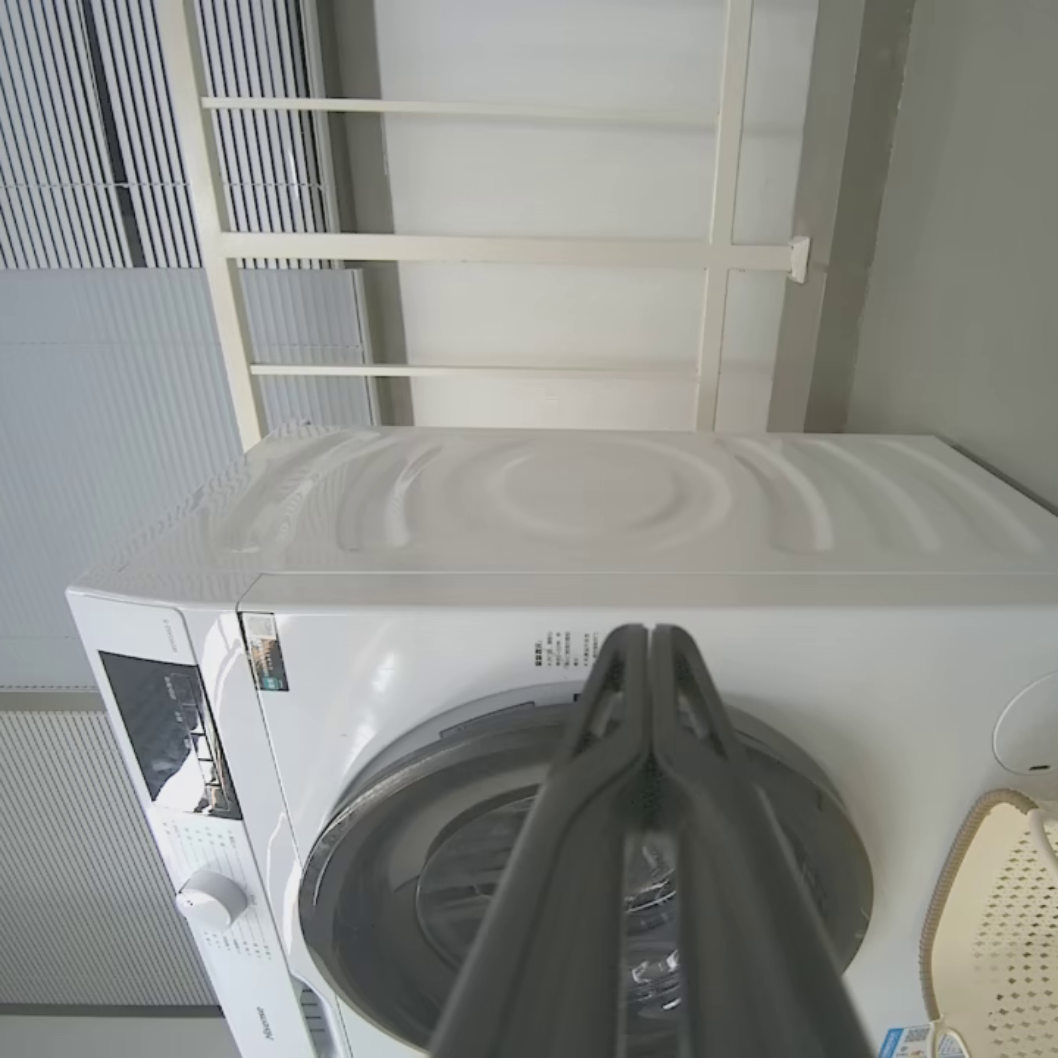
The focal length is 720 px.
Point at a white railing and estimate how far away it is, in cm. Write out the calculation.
Pixel: (717, 254)
Endpoints: (195, 224), (734, 203)
Span in pixels = sqrt((734 - 195)**2 + (224 - 203)**2) = 539 px
Physical span ~ 77.5 cm
Distance = focal length * physical span / span in pixels = 720 * 77.5 / 539 = 103.5 cm
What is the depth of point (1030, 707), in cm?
52.7
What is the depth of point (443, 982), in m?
0.608
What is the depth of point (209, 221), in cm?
99.5
